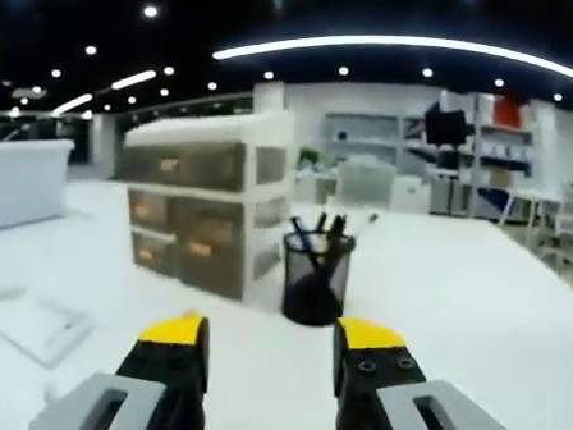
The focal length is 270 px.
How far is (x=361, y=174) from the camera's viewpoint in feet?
6.474

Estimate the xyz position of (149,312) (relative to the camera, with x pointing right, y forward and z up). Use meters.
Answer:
(-0.170, 0.293, -0.126)

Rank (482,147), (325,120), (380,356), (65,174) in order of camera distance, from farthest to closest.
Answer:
1. (325,120)
2. (482,147)
3. (65,174)
4. (380,356)

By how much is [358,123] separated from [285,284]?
5145 millimetres

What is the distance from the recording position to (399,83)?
14.514 ft

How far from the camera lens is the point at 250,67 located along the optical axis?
4.642m

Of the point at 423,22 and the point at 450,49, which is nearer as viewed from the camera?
the point at 423,22

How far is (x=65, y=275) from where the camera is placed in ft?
1.089

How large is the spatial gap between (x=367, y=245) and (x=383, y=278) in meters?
0.177

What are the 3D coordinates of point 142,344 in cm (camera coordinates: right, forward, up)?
(-4.8, 7.5, -4.5)

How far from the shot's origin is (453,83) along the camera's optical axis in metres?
3.840

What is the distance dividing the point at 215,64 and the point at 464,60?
4509 millimetres

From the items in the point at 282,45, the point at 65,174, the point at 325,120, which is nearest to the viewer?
the point at 65,174

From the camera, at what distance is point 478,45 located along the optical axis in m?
2.304

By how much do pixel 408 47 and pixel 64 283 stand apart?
4.621m

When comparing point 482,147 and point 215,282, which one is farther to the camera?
point 482,147

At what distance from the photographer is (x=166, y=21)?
2.617 meters

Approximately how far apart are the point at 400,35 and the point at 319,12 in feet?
3.862

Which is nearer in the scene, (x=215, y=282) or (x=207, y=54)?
(x=215, y=282)

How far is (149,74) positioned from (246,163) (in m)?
5.409

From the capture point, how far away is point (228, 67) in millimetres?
4576

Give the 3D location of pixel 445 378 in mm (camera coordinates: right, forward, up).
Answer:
(156, 196, -163)

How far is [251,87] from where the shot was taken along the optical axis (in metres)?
5.096
